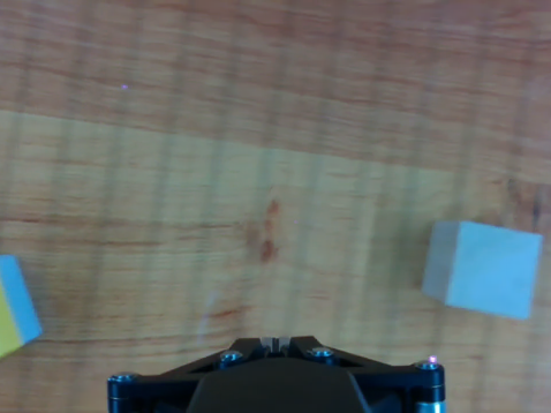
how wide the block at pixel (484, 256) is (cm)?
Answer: 8 centimetres.
